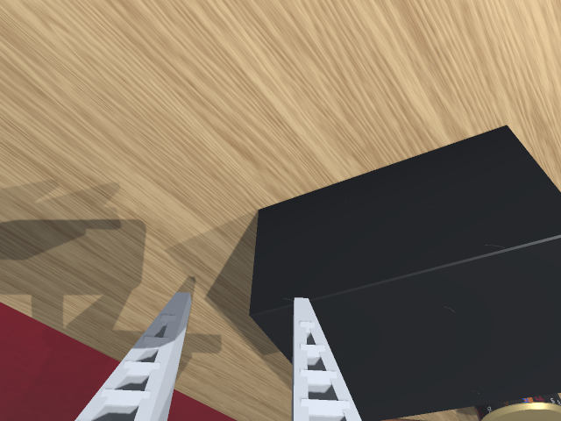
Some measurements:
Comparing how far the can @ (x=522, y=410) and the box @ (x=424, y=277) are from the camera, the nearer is the box.
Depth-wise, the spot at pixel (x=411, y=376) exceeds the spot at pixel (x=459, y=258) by 7 centimetres.
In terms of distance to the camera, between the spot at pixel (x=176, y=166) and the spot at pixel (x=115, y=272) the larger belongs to the spot at pixel (x=115, y=272).
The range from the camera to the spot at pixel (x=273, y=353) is 41 centimetres.
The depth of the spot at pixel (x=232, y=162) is 26 centimetres.
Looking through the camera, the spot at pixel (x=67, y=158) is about 26 centimetres away.
